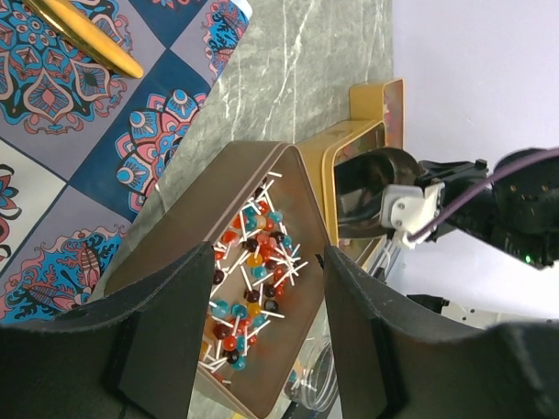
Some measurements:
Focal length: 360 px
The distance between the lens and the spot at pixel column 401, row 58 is 71.7 cm.
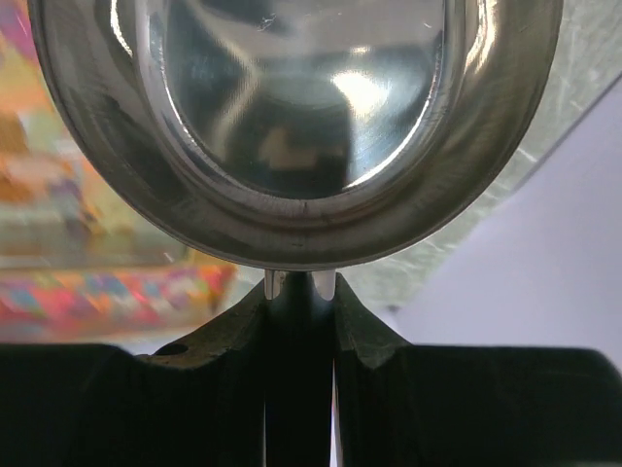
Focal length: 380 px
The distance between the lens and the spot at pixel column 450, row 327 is 58.7 cm.
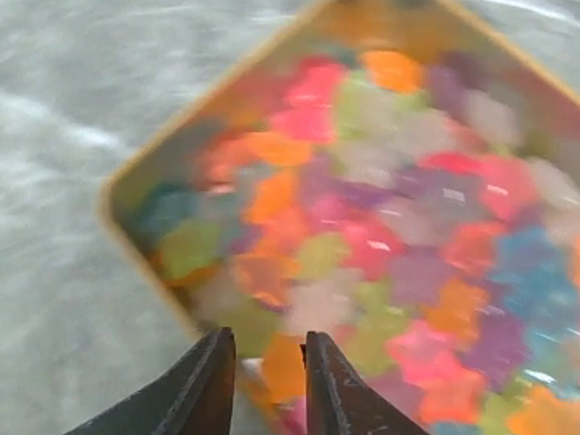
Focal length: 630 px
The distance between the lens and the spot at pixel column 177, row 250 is 20.6 cm.
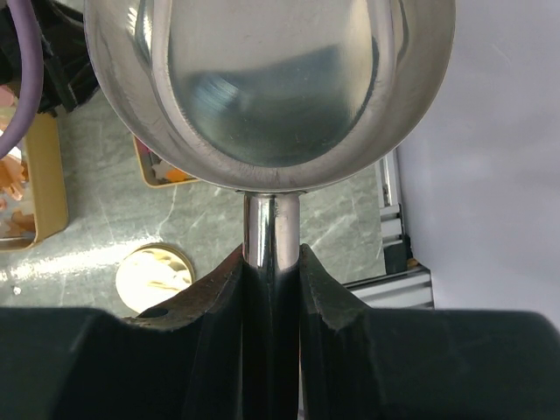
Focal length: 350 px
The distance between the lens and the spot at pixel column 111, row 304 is 39.6 cm.
